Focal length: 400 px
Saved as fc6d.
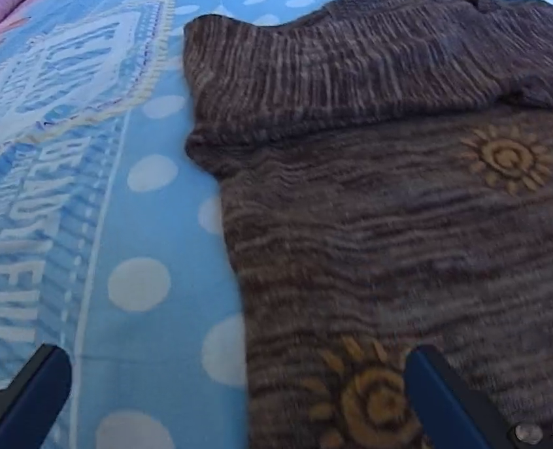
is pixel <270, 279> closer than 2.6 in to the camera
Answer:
Nope.
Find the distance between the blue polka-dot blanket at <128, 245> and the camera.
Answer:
Approximately 7.1 in.
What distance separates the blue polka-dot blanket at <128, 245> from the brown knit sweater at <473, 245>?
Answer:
Approximately 6.2 in.
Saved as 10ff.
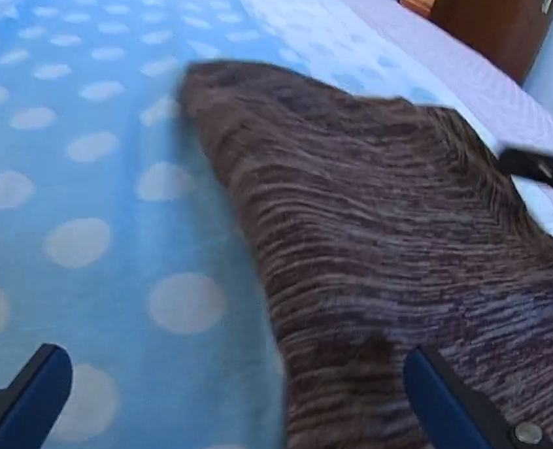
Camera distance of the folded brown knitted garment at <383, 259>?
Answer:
Approximately 6.6 in.
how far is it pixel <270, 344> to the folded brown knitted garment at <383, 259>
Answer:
Approximately 2.4 in.
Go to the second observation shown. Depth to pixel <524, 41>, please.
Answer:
Approximately 71.2 in.
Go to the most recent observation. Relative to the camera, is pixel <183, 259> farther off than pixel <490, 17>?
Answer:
Nope.
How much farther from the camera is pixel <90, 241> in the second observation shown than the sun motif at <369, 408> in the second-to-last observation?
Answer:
1.5 in.
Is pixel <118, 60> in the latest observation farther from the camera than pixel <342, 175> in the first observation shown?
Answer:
Yep.
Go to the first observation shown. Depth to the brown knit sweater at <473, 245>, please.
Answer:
Approximately 6.2 in.
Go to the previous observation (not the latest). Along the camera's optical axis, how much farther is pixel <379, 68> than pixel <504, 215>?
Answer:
Approximately 3.3 in.
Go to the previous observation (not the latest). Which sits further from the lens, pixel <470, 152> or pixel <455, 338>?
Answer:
Pixel <470, 152>.
